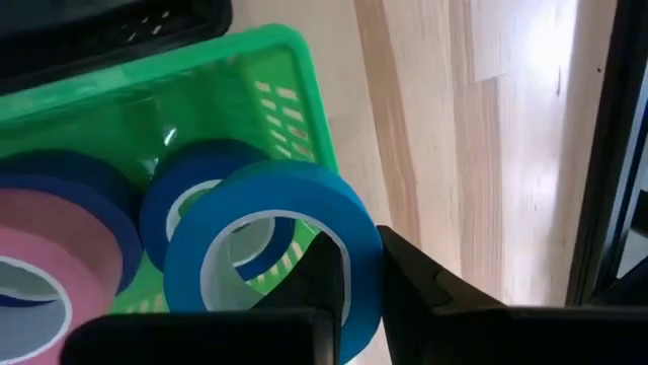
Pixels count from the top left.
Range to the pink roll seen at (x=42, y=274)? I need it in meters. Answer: It's roughly 0.097 m from the lens.
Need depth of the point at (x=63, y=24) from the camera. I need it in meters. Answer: Somewhere near 0.110 m.
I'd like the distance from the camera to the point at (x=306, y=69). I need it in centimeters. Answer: I'd estimate 8.6 cm.
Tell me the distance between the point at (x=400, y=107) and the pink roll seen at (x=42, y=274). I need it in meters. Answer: My estimate is 0.150 m.
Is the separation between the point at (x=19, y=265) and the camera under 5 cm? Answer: No.
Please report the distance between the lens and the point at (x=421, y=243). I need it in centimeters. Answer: 20.3 cm from the camera.
